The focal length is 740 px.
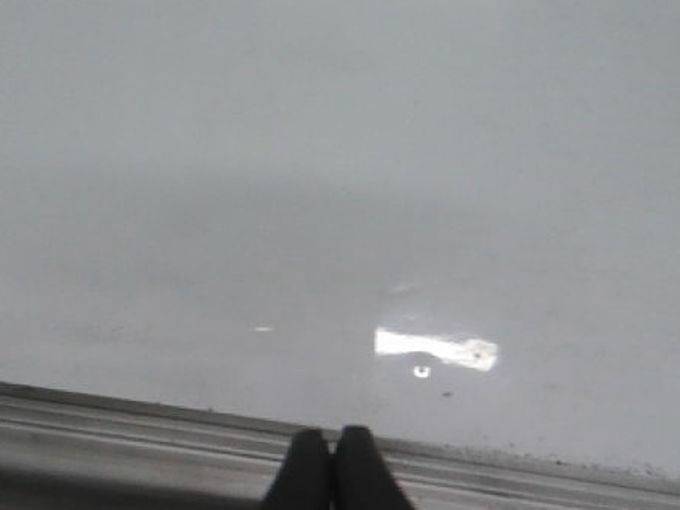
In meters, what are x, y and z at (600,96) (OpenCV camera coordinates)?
(0.061, -0.037, 0.176)

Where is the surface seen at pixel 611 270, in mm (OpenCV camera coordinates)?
(63, 4, 173)

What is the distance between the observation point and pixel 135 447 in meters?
0.160

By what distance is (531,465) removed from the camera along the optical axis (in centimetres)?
16.3

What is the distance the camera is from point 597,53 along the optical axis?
0.176m

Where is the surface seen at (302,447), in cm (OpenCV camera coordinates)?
(-0.5, 2.7, 10.4)

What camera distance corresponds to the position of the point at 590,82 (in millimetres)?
176

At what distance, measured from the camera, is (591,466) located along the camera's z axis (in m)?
0.164

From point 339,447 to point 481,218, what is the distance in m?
0.085

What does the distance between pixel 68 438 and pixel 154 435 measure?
0.018 meters

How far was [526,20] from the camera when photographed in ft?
0.578

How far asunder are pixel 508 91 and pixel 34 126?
0.361ft

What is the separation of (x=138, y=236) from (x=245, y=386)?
4.3 cm

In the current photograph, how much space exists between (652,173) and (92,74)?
132 mm

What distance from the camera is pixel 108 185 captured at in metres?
0.172

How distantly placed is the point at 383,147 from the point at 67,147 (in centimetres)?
7.3

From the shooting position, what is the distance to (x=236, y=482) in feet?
0.524

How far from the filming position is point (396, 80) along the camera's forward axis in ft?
0.574
